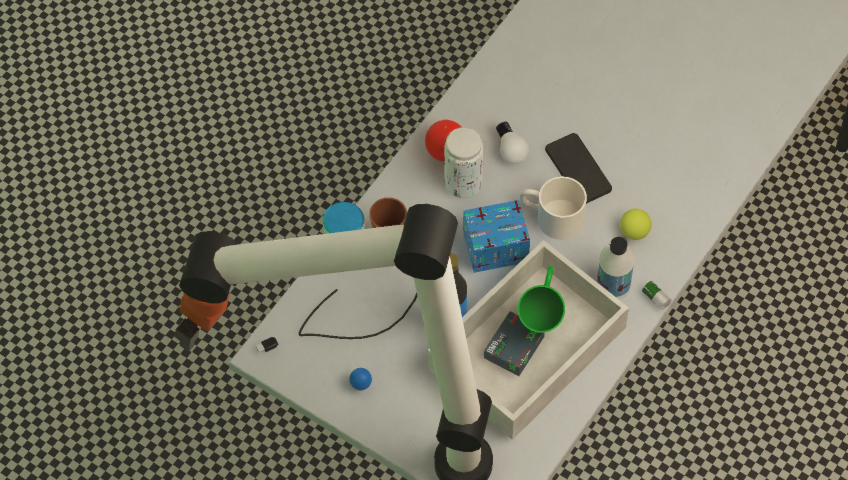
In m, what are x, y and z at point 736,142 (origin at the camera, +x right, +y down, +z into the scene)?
(0.581, -0.181, 4.345)

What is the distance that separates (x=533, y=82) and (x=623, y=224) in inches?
14.60

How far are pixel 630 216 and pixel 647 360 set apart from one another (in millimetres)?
938

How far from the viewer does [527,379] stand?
410.1 cm

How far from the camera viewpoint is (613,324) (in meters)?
4.08

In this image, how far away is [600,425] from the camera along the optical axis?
16.427 ft

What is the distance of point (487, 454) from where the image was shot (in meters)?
4.00

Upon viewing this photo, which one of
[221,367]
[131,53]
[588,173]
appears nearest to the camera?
[588,173]

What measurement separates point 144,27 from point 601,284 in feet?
5.87

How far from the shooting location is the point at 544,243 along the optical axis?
4.15 m

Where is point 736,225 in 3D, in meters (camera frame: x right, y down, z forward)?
(0.702, -0.033, 5.250)

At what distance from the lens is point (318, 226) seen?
207.02 inches

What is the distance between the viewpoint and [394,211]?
4202mm

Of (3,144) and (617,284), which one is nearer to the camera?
(617,284)

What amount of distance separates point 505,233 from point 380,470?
38.32 inches

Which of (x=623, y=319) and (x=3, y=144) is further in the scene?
(x=3, y=144)

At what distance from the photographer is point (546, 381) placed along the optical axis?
13.184 feet
